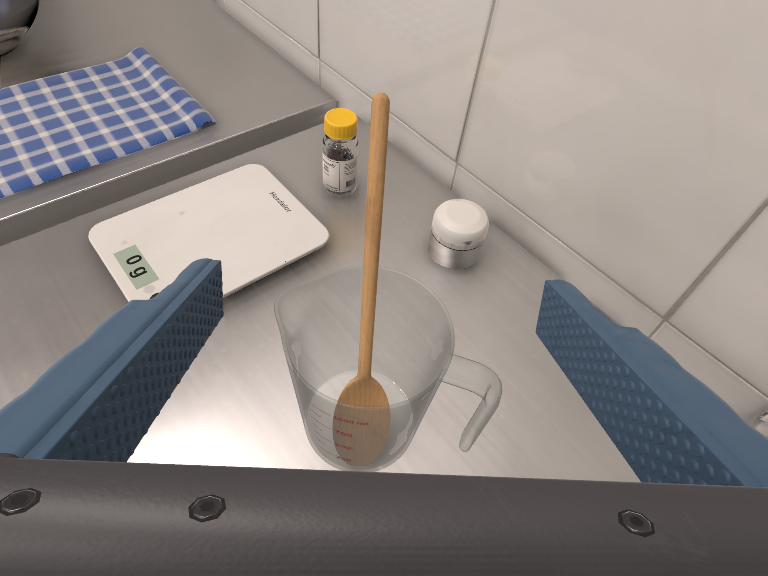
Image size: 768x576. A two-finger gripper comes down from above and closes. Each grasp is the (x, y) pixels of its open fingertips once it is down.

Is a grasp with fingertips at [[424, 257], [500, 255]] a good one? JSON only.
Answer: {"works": false, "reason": "slips"}

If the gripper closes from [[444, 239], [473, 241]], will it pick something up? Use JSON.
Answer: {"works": false, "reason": "too_narrow"}

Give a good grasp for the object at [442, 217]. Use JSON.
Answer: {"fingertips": [[422, 225], [493, 243]]}

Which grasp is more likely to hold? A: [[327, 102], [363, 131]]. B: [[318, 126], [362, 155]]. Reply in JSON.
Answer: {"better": "B", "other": "slips"}

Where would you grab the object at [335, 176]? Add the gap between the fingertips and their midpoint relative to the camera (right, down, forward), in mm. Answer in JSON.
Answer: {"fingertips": [[314, 139], [367, 142]], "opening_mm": 63, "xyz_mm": [-51, -174, 608]}

